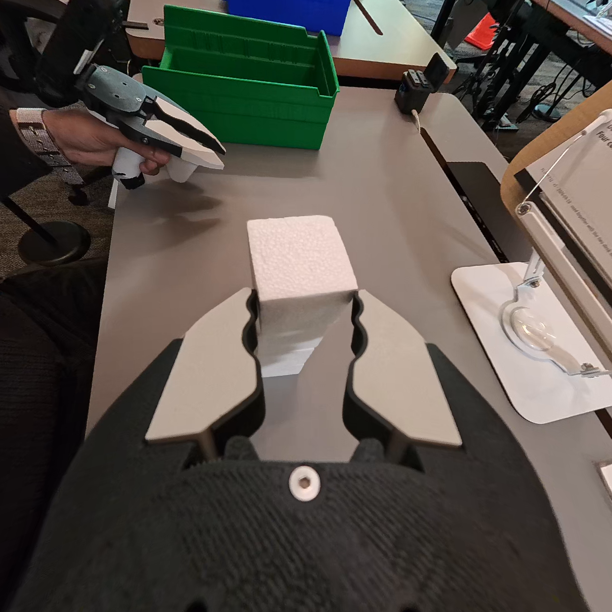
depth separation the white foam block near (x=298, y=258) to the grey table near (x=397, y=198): 33 cm
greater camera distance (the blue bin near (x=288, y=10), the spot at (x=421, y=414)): the blue bin near (x=288, y=10)
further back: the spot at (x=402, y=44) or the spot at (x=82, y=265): the spot at (x=402, y=44)
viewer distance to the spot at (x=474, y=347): 35 cm
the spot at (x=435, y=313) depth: 36 cm
